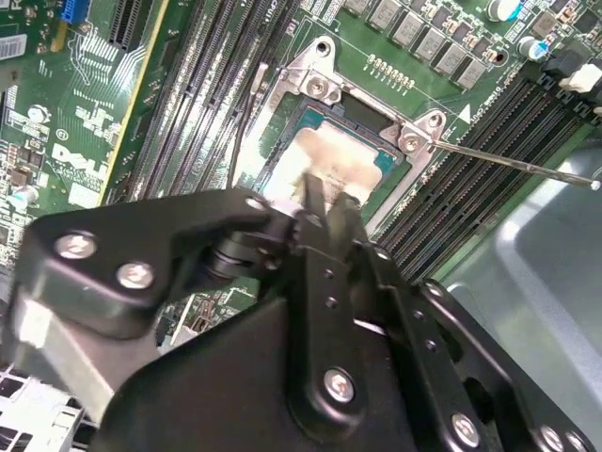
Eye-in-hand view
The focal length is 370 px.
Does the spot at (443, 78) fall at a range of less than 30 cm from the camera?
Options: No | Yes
Yes
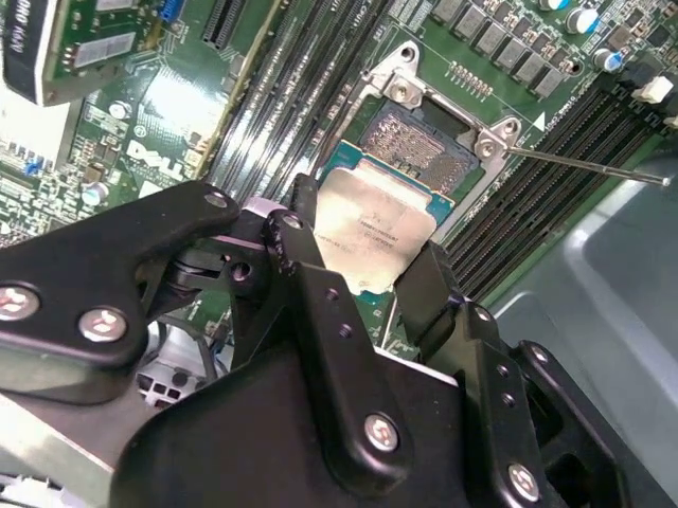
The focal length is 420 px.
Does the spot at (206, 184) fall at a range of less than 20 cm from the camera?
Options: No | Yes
Yes
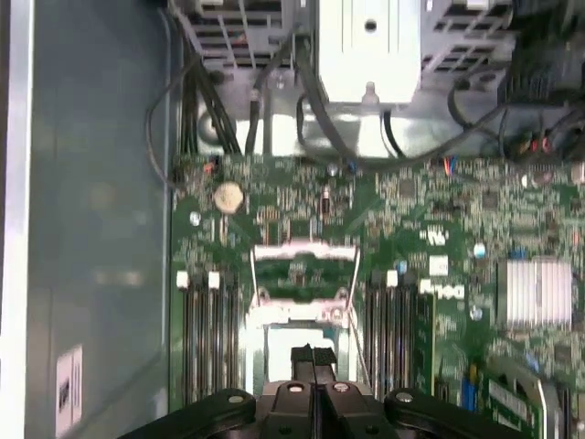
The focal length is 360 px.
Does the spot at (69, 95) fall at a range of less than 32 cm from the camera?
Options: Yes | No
Yes
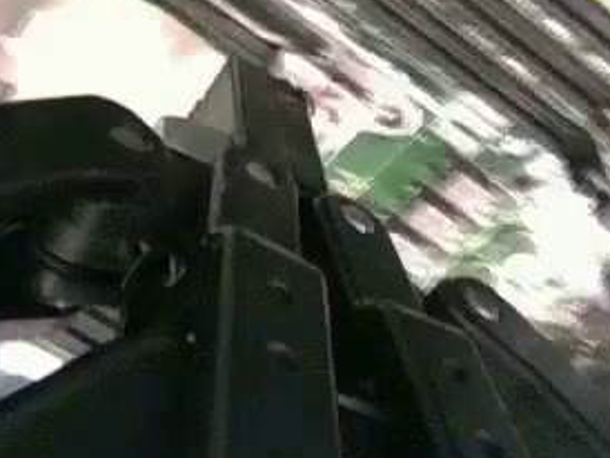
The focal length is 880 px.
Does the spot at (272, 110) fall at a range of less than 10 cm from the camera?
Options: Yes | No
No
